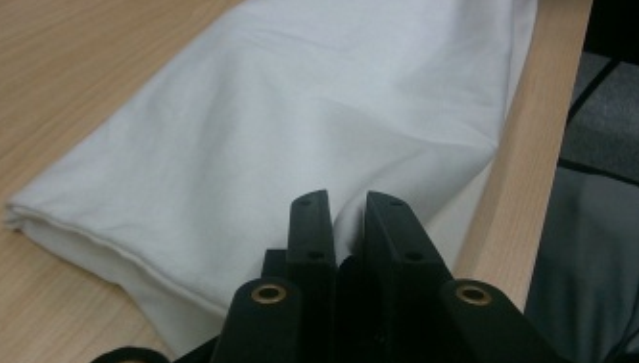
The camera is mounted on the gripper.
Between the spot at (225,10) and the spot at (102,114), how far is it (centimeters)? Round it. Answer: 13
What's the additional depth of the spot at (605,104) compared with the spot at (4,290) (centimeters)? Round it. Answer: 116
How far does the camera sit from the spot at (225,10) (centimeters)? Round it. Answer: 31
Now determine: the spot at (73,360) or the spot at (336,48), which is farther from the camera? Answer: spot at (336,48)
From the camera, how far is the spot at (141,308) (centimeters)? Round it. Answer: 15
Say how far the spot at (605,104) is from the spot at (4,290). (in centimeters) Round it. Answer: 156
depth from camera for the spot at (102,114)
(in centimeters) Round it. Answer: 23
